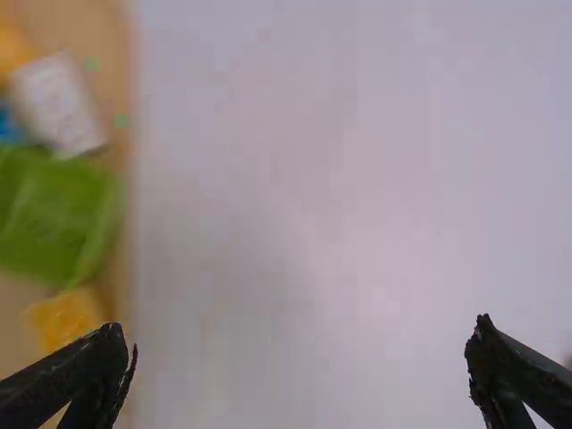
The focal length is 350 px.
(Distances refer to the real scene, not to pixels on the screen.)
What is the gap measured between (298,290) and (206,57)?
0.563 ft

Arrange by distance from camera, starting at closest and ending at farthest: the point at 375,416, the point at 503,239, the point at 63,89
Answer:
the point at 63,89
the point at 375,416
the point at 503,239

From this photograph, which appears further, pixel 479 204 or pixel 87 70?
pixel 479 204

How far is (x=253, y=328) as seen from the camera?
230mm

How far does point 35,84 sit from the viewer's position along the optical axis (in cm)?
21.0

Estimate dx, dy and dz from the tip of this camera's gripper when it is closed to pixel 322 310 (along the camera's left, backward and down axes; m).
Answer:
(-0.019, -0.141, 0.028)

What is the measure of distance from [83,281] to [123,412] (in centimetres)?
8.6

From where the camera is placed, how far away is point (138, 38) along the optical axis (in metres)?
0.234

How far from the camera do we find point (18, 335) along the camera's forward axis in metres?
0.211

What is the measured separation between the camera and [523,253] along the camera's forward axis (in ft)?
0.840

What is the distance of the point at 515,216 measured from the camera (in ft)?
0.845

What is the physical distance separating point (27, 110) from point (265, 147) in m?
0.146

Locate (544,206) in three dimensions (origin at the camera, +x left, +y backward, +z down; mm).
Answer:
(-190, -261, -9)

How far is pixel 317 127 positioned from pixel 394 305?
135 millimetres

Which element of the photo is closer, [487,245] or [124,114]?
[124,114]

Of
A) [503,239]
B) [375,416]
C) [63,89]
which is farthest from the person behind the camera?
[503,239]

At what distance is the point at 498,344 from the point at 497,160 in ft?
0.718

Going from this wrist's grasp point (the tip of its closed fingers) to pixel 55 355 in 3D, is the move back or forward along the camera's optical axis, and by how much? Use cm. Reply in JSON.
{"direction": "back", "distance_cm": 2.2}

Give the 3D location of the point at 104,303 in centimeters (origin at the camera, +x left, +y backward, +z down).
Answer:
(11.8, -21.6, 5.3)

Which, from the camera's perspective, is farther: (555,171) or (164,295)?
(555,171)

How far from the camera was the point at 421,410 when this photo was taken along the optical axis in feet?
0.782

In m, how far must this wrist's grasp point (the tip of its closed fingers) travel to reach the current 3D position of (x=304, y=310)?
0.142

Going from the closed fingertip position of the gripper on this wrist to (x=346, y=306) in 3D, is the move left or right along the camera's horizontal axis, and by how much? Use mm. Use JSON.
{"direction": "right", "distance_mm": 35}

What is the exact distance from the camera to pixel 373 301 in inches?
9.46

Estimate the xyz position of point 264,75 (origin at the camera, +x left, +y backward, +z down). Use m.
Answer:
(0.021, -0.244, -0.100)

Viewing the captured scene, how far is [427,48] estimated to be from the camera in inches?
10.25

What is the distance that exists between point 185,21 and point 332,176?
14.9cm
